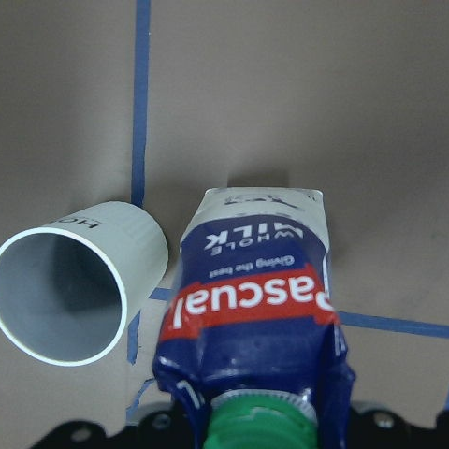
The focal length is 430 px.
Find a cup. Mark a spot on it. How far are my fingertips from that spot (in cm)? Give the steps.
Where the fingertips would meet: at (247, 384), depth ≈ 16.0 cm
Cup: at (67, 282), depth ≈ 31.1 cm
Forward = object depth - fingertip depth = 31.1 - 16.0 = 15.1 cm
Right of the fingertips ≈ -11.9 cm
Down from the fingertips ≈ -1.6 cm
Distance = sqrt(forward^2 + right^2 + down^2) = sqrt(15.1^2 + (-11.9)^2 + (-1.6)^2) = 19.3 cm
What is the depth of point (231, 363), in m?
0.119
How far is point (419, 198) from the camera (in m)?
0.285
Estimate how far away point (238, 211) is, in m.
0.188
